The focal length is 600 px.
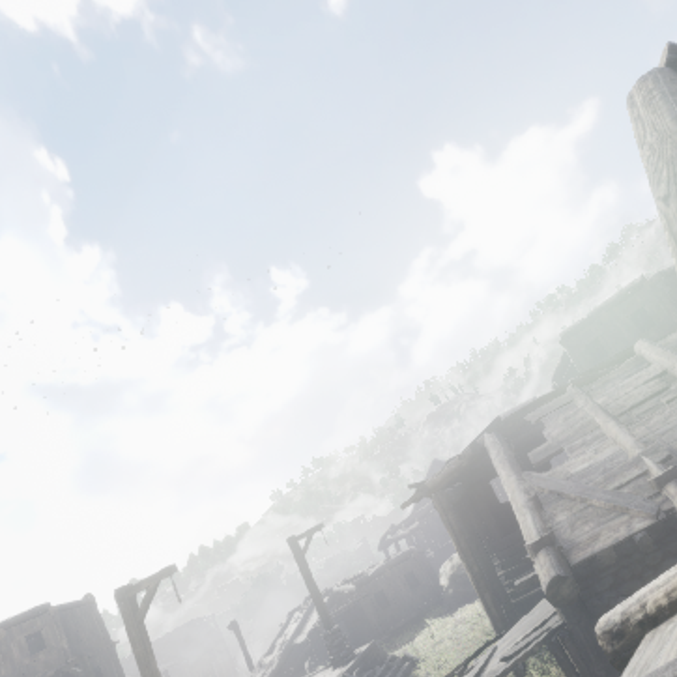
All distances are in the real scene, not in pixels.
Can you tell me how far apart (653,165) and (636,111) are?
115 cm

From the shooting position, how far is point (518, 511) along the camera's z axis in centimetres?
1221

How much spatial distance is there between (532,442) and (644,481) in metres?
9.31

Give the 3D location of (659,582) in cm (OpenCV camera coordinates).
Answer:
(255, 192, 459)

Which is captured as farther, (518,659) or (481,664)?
(481,664)

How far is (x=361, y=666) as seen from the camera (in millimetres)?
20303

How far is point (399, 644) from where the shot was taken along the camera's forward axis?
29883mm

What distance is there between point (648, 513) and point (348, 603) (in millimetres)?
25531

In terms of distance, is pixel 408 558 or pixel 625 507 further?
pixel 408 558

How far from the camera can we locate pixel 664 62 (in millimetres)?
4427

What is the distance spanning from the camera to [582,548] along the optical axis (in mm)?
10196

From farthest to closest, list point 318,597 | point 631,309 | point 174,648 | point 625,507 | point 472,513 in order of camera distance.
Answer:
point 174,648, point 631,309, point 318,597, point 472,513, point 625,507

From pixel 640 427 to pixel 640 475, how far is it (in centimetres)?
175

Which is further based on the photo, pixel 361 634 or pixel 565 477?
pixel 361 634

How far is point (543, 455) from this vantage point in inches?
539

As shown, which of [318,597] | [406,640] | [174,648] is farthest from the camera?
[174,648]

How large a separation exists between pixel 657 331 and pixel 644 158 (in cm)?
2315

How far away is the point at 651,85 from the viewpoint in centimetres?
414

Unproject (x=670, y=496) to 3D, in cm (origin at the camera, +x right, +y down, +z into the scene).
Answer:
(571, 270, 990)

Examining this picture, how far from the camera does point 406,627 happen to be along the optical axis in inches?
1327

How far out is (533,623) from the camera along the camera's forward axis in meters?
11.9

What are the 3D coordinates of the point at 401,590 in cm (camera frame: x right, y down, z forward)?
(377, 1445, 3459)

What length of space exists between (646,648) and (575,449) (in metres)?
9.41
